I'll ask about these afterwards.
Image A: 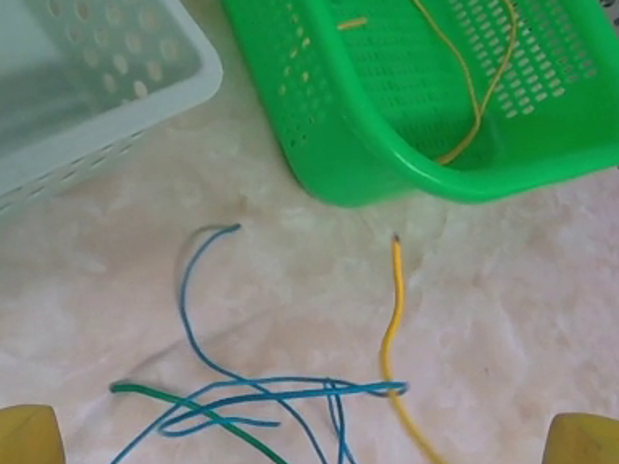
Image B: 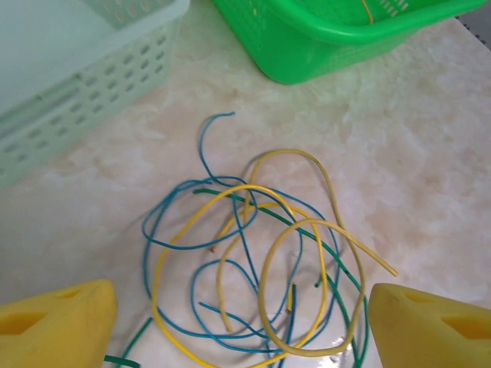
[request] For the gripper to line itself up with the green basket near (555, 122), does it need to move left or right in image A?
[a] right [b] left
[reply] [a]
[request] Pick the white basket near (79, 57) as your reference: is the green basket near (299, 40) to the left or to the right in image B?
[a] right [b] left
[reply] [a]
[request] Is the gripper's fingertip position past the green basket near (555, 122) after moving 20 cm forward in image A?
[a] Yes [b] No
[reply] [b]
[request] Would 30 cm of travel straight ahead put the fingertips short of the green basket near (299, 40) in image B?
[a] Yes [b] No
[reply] [b]
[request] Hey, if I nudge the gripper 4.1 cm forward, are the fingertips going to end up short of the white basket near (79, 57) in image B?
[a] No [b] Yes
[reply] [b]
